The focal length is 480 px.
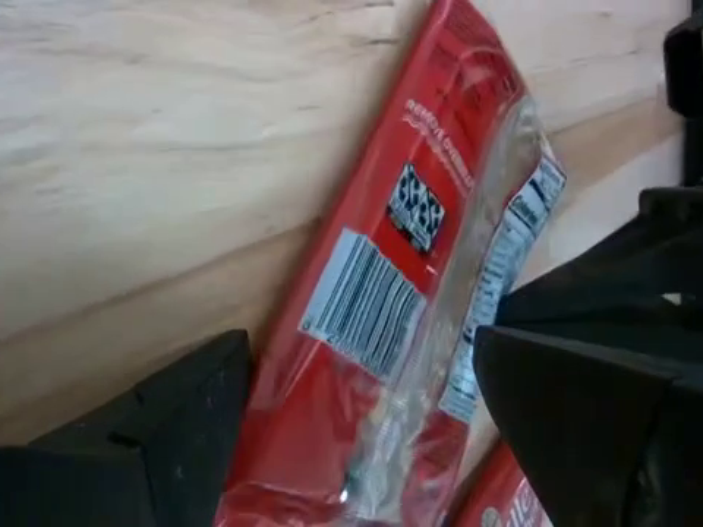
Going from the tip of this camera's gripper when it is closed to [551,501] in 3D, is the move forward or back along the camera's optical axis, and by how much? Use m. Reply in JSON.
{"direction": "back", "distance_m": 0.031}

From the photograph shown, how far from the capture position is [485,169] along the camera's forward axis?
167 mm

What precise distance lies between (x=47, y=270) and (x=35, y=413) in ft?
0.088

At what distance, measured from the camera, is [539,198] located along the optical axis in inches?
7.91

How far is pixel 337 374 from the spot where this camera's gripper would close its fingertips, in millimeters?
19

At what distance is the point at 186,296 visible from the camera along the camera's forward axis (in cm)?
10.4

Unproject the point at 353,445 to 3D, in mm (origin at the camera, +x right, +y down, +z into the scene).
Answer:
(0, 51, 131)

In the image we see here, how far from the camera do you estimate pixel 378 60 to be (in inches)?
5.65

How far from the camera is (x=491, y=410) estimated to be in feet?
0.319

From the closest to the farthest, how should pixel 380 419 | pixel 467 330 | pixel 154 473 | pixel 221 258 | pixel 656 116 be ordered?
pixel 154 473, pixel 221 258, pixel 380 419, pixel 467 330, pixel 656 116

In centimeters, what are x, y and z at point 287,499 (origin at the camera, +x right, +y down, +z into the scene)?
(-1.6, 5.9, 11.6)

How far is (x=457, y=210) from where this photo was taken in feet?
0.512

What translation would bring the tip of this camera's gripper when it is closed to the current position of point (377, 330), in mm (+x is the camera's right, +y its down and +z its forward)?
(6, -2, 25)

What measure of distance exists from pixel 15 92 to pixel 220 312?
0.060 m

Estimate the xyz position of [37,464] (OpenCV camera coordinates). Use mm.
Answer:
(-30, 19, 42)

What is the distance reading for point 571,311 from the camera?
178 millimetres

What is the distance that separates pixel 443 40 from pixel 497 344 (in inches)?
3.88

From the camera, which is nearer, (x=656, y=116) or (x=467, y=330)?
(x=467, y=330)

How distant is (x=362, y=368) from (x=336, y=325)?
1.6cm

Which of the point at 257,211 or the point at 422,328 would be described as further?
the point at 422,328

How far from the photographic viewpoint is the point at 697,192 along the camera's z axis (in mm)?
160

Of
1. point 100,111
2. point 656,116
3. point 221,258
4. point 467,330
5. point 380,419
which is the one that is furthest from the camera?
point 656,116

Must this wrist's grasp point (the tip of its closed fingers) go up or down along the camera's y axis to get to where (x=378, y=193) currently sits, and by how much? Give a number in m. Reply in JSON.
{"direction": "up", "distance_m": 0.039}

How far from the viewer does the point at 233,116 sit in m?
0.108

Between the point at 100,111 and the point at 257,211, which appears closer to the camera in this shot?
the point at 100,111

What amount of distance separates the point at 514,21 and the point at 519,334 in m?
0.166

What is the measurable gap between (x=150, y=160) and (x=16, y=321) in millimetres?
39
